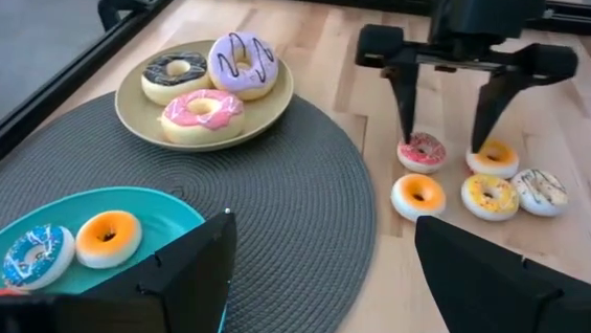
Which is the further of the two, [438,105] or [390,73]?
[438,105]

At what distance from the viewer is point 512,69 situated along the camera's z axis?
0.981ft

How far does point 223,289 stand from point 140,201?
228 mm

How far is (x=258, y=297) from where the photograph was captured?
25.6cm

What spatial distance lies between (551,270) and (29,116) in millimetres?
467

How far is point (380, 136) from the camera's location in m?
0.375

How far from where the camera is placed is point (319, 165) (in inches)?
13.51

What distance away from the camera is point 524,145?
0.370 meters

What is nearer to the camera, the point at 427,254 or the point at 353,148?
the point at 427,254

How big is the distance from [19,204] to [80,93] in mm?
168

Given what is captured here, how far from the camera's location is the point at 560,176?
34.1 cm

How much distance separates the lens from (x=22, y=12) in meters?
2.486

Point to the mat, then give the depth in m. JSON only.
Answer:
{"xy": [297, 202], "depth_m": 0.314}

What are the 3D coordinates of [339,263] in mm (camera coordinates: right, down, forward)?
(36, 78, 274)

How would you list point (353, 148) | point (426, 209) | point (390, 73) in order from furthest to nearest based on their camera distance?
point (353, 148) > point (390, 73) > point (426, 209)

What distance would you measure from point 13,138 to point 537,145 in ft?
1.862

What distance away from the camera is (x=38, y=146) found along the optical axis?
14.07 inches

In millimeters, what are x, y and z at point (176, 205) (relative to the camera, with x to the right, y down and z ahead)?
(-99, 33, 282)
